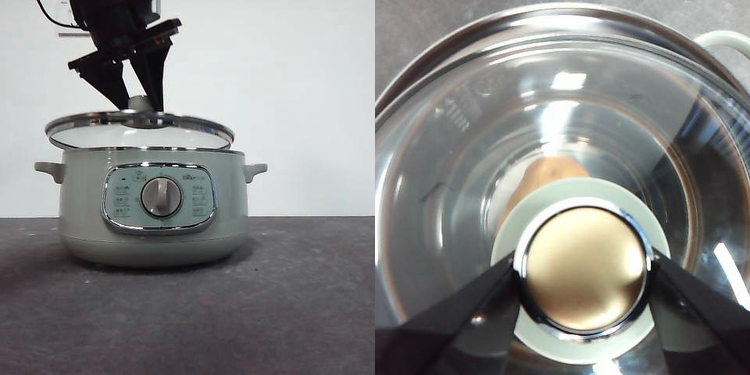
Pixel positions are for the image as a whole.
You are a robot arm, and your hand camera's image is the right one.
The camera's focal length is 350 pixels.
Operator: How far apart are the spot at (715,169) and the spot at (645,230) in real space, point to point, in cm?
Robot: 8.2 centimeters
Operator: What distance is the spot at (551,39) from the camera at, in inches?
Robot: 6.1 inches
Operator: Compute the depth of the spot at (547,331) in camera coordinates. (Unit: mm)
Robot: 107 millimeters
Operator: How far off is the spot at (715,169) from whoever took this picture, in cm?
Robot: 18.0 centimeters
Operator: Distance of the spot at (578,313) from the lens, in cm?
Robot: 10.7 centimeters
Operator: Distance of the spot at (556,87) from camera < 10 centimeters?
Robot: no
